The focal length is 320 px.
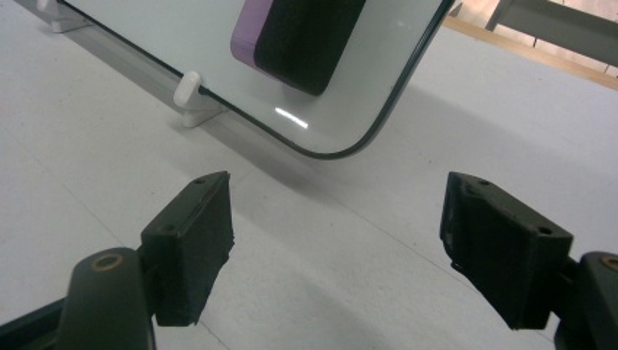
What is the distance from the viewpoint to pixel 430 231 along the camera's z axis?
0.18 m

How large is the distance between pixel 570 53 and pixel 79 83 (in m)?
1.90

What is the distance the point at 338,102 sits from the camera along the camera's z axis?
161 mm

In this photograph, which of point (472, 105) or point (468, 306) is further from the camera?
point (472, 105)

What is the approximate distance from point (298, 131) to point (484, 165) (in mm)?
137

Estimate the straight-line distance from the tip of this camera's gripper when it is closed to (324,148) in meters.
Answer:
0.06

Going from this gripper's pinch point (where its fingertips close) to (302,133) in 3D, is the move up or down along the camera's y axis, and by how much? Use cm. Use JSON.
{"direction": "up", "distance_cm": 2.8}

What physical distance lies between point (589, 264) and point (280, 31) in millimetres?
118

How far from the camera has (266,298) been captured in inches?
5.64

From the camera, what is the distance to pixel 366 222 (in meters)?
0.18

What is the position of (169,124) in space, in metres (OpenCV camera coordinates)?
(-0.092, -0.033, 0.209)

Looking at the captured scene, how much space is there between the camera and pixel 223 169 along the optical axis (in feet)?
0.62

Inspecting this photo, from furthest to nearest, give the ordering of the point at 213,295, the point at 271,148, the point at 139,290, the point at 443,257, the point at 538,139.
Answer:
the point at 538,139
the point at 271,148
the point at 443,257
the point at 213,295
the point at 139,290

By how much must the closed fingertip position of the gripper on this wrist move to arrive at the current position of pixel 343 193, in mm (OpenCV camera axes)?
(12, 4, 76)

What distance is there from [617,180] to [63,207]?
1.154 ft

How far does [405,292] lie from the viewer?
0.500 feet

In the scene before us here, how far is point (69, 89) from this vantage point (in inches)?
8.68

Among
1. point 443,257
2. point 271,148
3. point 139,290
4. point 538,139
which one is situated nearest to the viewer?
point 139,290

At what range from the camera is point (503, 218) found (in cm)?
7.5

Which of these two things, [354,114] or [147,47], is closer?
[354,114]

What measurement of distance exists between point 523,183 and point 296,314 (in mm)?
176

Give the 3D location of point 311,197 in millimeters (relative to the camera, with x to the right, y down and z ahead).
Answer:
(2, 13, 183)

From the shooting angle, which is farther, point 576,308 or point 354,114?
point 354,114

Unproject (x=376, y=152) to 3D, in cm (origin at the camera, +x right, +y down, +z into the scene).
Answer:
(4.6, -1.5, 21.4)

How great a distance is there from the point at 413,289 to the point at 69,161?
7.90 inches

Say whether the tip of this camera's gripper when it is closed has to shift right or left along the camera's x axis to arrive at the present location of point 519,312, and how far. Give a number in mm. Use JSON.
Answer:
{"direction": "right", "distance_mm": 39}

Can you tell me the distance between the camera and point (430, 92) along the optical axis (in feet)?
0.89
